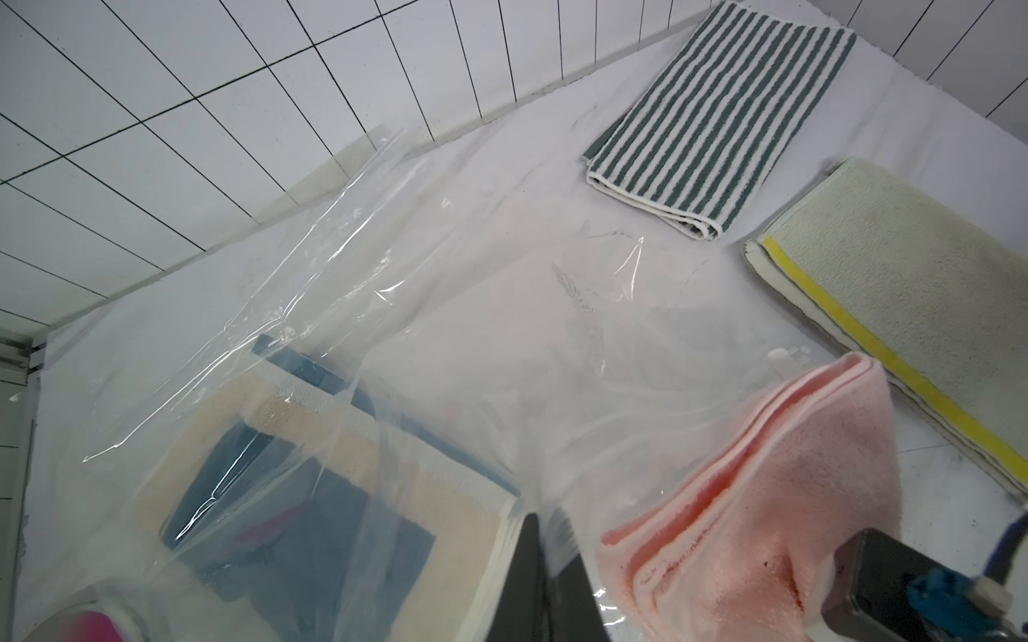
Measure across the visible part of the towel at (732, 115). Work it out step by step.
Real size ≈ 17.7 cm
Opposite edges: (664, 68), (782, 150)
Size in pixels = √((782 − 664)² + (150 − 68)²) = 144 px
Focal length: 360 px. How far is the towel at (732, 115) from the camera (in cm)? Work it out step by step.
Depth = focal length × real size ÷ size in pixels = 360 × 17.7 ÷ 144 = 44.2 cm
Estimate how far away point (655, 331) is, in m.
0.343
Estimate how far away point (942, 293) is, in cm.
32.0
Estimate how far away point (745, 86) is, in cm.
43.4
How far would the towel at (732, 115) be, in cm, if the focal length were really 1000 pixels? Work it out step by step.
Depth = focal length × real size ÷ size in pixels = 1000 × 17.7 ÷ 144 = 122.9 cm
